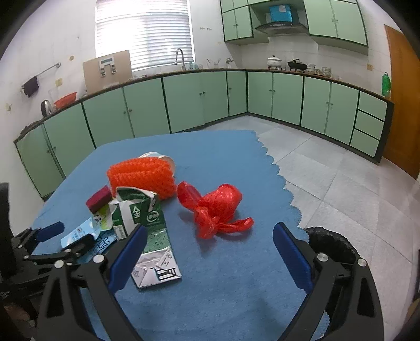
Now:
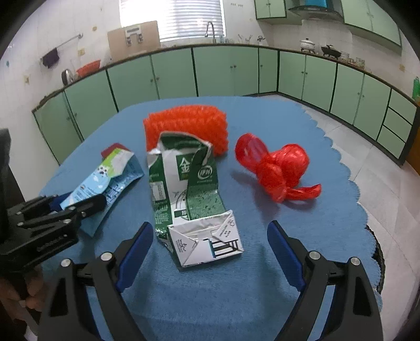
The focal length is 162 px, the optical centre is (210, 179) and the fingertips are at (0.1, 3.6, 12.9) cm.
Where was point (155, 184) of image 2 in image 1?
[117, 227]
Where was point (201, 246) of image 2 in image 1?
[149, 273]
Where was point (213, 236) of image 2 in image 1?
[157, 266]
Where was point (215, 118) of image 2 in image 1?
[159, 169]
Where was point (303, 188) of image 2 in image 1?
[237, 222]
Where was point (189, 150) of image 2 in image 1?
[138, 200]
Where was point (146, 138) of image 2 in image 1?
[111, 186]
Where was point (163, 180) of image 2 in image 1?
[122, 224]
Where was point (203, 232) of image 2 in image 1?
[149, 263]
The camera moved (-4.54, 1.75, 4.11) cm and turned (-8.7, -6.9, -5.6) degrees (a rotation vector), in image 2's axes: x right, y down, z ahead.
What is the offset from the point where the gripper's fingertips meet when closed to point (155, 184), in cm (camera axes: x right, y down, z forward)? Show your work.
In image 1: (117, 227)
Lens distortion: too large to triangulate
Depth by eye ≈ 14.9 cm
Right of the camera ≈ -5.3 cm
Down from the camera ≈ 0.6 cm
From the fingertips = (right, down, depth) - fingertips = (-5.3, 0.6, 14.9) - (0.1, 3.6, 12.9) = (-5.4, -3.0, 2.0) cm
Between the fingers? no
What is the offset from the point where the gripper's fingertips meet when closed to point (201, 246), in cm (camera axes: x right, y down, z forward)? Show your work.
In image 1: (149, 273)
Lens distortion: too large to triangulate
Depth by eye ≈ 11.1 cm
Right of the camera ≈ -0.7 cm
Down from the camera ≈ 5.0 cm
From the fingertips = (right, down, depth) - fingertips = (-0.7, 5.0, 11.1) - (0.1, 3.6, 12.9) = (-0.8, 1.4, -1.8) cm
Between the fingers? yes
